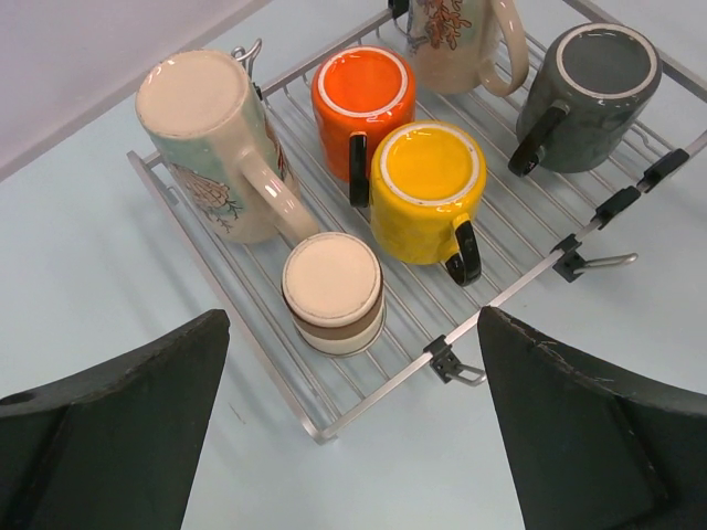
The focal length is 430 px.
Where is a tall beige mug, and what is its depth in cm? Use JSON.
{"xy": [215, 137], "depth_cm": 26.8}
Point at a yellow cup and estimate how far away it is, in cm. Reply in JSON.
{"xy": [428, 188], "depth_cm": 30.0}
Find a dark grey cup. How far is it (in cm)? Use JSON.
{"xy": [591, 93], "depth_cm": 31.3}
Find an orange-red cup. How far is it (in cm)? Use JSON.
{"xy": [362, 102], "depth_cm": 33.2}
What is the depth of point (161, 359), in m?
0.107
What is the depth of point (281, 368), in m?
0.389
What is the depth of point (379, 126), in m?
0.327
